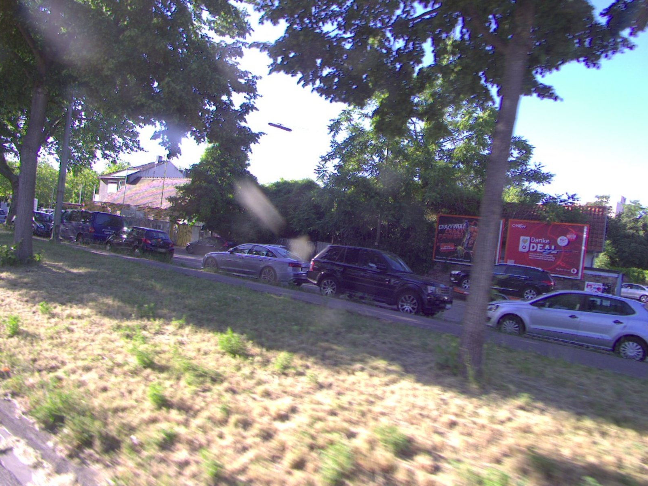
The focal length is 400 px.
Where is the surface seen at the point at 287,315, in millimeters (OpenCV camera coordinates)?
(-664, 1298, 7477)

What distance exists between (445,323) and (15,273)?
997 cm

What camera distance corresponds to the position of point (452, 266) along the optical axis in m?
23.2

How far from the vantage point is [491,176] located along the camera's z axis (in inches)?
181

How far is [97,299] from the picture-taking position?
7.25 m

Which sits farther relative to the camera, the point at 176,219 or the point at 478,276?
the point at 176,219

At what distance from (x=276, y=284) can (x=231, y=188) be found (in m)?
21.0

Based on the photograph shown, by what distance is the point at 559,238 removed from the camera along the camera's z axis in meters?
20.1

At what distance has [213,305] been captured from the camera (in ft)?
25.3

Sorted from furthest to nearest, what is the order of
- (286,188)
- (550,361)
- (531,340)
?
(286,188) → (531,340) → (550,361)

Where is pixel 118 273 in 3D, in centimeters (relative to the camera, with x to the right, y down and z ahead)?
(-490, 71, 987)

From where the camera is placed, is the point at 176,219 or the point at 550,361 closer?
the point at 550,361

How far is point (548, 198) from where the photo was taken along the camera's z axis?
2225 cm

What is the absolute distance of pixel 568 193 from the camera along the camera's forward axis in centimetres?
2133

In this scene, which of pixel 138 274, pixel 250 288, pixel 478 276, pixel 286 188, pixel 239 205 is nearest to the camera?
pixel 478 276

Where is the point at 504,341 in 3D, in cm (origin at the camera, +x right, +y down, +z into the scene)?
(380, 200, 817)

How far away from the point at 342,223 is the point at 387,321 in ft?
51.7

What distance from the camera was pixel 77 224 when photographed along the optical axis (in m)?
21.5

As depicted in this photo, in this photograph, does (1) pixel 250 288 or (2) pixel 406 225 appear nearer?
(1) pixel 250 288

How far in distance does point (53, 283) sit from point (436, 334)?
753cm

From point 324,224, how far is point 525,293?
1350cm

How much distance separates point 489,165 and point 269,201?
30715 millimetres

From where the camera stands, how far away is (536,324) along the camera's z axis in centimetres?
930
